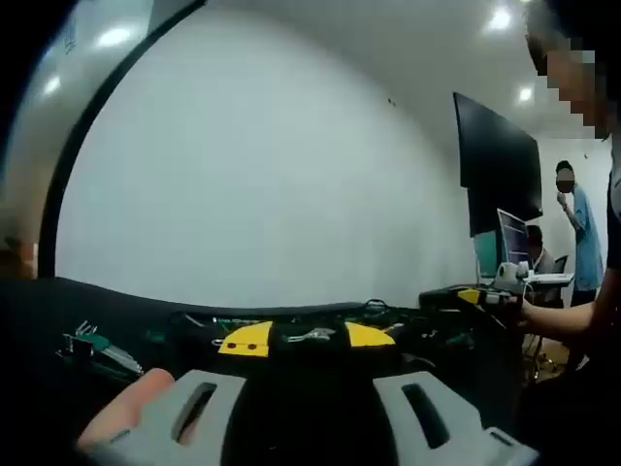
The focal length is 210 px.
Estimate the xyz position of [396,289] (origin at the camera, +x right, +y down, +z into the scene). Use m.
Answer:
(0.479, 0.333, 1.112)

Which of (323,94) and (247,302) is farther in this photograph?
(323,94)

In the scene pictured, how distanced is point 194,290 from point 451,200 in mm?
2418

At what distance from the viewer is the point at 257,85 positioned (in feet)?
2.313

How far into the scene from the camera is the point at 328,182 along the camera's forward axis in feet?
2.881

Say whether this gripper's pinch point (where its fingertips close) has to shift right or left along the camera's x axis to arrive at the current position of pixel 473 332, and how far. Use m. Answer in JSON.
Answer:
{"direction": "right", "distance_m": 0.277}

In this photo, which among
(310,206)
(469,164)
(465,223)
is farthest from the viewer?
(465,223)

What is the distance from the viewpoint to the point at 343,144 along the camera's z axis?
3.189 feet

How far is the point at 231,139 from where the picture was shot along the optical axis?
63.4 centimetres

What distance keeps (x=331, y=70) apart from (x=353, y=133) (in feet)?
1.677

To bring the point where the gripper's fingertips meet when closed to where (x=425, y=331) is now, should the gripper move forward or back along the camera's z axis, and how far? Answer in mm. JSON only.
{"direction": "forward", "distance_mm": 186}

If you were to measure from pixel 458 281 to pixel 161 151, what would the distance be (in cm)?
264.0

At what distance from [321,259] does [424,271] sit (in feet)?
3.135

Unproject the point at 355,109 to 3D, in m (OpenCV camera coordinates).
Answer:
(0.252, -0.763, 1.089)

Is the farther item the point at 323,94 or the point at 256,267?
the point at 323,94

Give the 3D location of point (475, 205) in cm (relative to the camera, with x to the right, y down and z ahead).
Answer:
(103.9, -17.8, 102.0)

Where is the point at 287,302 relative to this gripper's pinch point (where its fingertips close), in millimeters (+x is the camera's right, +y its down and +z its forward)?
(-95, 199, 583)

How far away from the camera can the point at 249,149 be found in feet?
2.214

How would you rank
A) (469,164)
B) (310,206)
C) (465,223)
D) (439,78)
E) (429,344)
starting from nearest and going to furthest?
1. (429,344)
2. (469,164)
3. (310,206)
4. (439,78)
5. (465,223)

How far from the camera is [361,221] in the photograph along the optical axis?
0.978 m

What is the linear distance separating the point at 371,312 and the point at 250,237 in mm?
436

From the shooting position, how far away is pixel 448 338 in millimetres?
249

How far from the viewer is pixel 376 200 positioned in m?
1.068

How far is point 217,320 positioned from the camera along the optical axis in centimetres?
30.0

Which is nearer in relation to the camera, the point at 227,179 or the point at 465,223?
the point at 227,179

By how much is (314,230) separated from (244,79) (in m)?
0.738

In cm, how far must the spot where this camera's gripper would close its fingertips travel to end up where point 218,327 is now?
22.2
